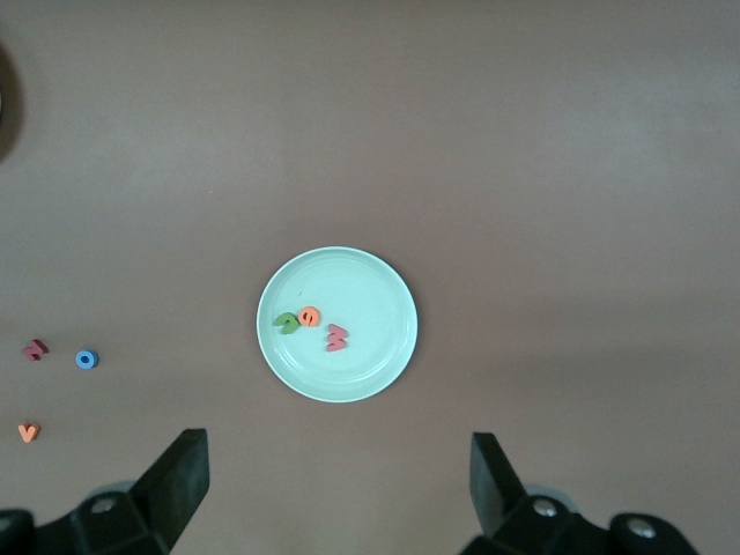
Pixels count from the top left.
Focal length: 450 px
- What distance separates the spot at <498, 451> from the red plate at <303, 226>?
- This image doesn't seem to have a red plate in it.
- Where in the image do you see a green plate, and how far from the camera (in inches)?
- <371, 278>, 22.0 in
